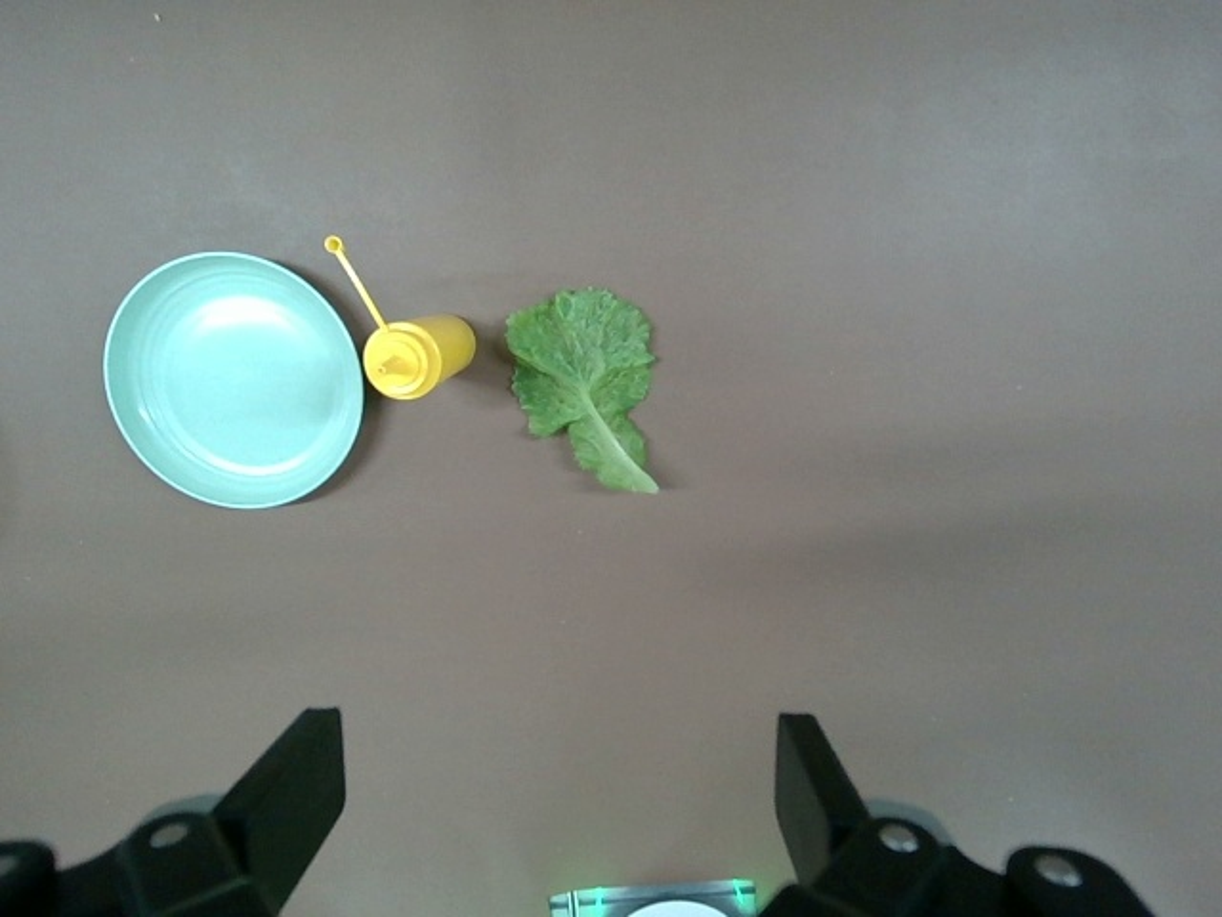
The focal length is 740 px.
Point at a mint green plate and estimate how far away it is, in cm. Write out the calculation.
Position in the image: (235, 386)
Edge pixels: (137, 284), (329, 475)
Span in the image = √((329 − 137)² + (475 − 284)²) = 271 px
True span ≈ 19.9 cm
Distance = focal length × true span / span in the image = 740 × 19.9 / 271 = 54.3 cm
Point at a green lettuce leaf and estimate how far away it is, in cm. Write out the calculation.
Position in the image: (579, 344)
Edge pixels: (578, 291), (583, 467)
Span in the image = √((583 − 578)² + (467 − 291)²) = 176 px
True span ≈ 13.7 cm
Distance = focal length × true span / span in the image = 740 × 13.7 / 176 = 57.6 cm
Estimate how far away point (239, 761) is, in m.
0.669
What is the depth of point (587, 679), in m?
0.655
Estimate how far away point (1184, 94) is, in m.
0.555
